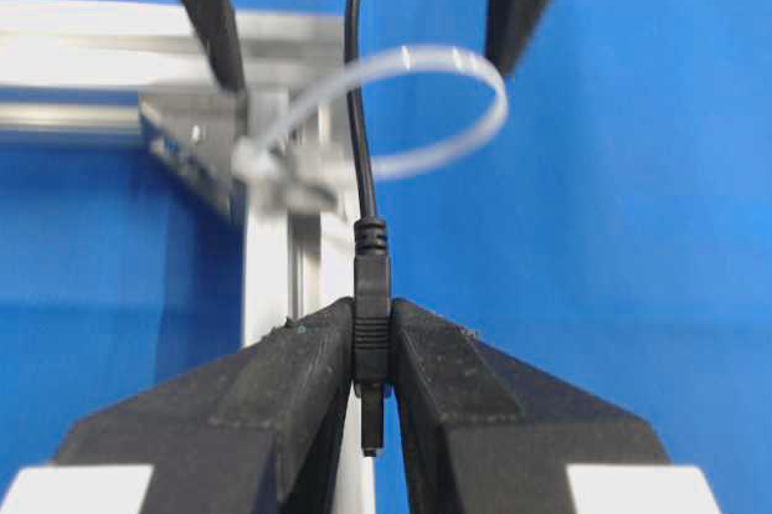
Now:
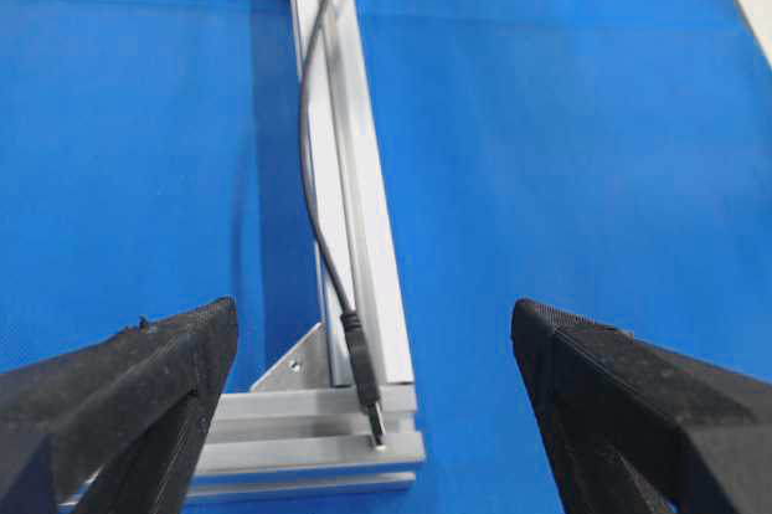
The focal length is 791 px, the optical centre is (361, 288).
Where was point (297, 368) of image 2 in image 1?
out of view
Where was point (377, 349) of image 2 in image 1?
out of view
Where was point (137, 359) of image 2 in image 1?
on the gripper
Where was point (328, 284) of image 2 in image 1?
out of view
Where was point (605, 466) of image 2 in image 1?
on the gripper
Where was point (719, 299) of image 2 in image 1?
out of view
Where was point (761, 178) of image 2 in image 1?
out of view
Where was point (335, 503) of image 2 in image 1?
out of view
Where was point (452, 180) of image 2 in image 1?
out of view
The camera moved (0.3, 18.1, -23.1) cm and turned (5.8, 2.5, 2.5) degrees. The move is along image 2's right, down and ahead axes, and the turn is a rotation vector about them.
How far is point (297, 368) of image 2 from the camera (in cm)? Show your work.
Match in image 1: out of view, so can't triangulate
Depth by eye: about 29.7 cm
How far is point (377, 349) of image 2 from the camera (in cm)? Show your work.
Match in image 1: out of view, so can't triangulate
Depth by eye: about 30.3 cm
